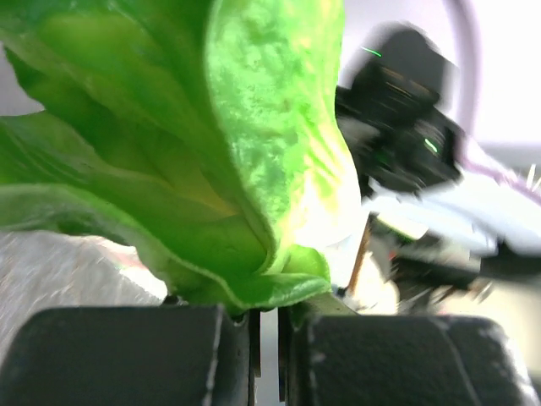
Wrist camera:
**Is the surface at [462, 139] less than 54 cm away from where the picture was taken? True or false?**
True.

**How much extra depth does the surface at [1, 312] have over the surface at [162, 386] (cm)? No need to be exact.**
Approximately 19 cm.

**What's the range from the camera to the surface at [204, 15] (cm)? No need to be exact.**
Approximately 7 cm.

